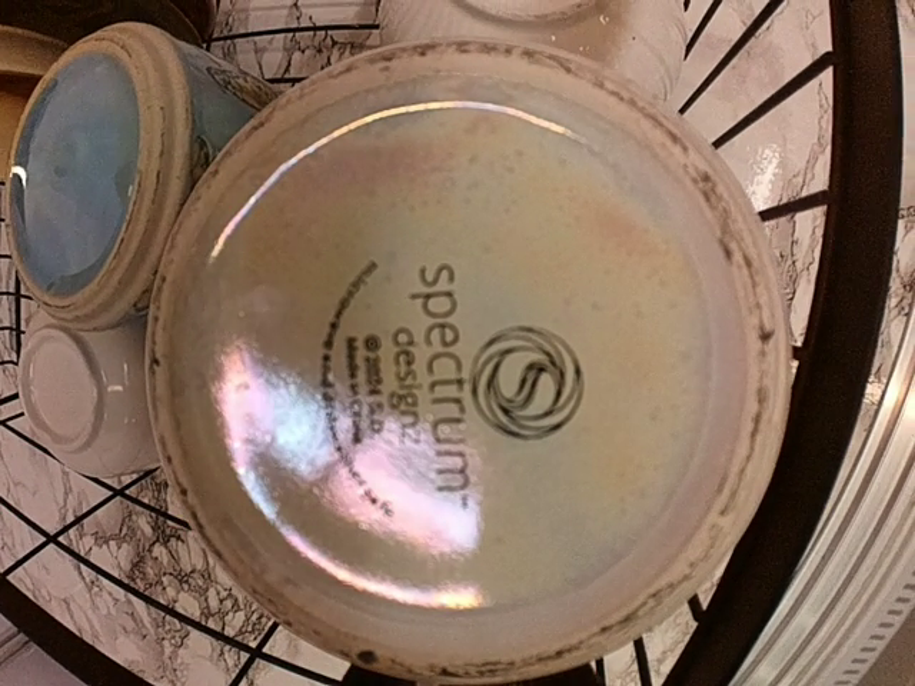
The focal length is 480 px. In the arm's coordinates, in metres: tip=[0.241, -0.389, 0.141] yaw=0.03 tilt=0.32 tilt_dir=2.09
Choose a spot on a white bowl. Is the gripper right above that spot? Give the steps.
White bowl: at (80, 379)
Where the gripper would land: (515, 428)
Error right in the picture ≈ -0.183 m
Error up in the picture ≈ 0.036 m
Picture right, in the arm's axes = (cos(yaw), sin(yaw)) = (cos(0.03), sin(0.03)) = (1.000, 0.030)
Picture up, in the arm's axes = (-sin(yaw), cos(yaw)) = (-0.030, 1.000)
Move = error right * picture right + error up * picture up = -0.183 * (1.000, 0.030) + 0.036 * (-0.030, 1.000) = (-0.184, 0.031) m
New position = tip + move = (0.241, -0.389) + (-0.184, 0.031) = (0.057, -0.358) m
Distance to move = sqrt((-0.184)^2 + 0.031^2) = 0.187 m
Lined up (within 0.02 m)? 0.187 >= 0.02, so no
